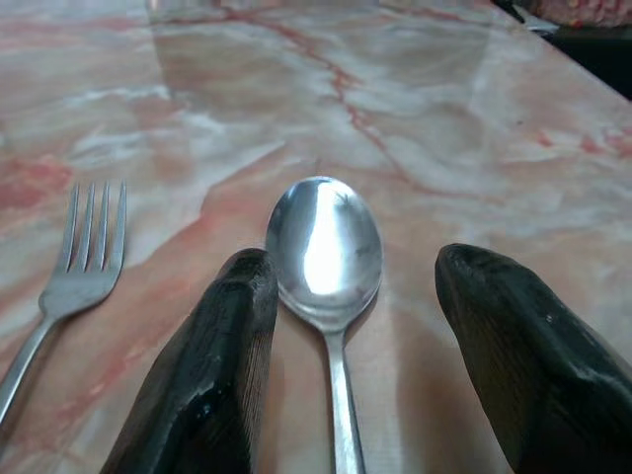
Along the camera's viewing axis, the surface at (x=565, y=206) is 0.181 m out.
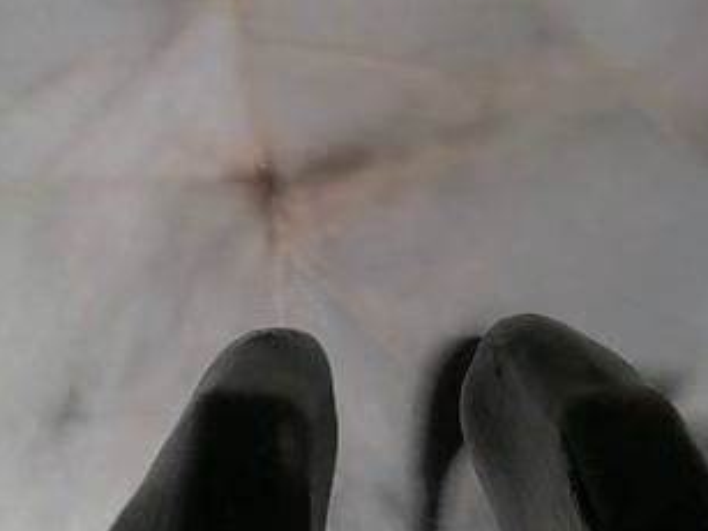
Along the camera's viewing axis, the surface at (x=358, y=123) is 0.673 m out.
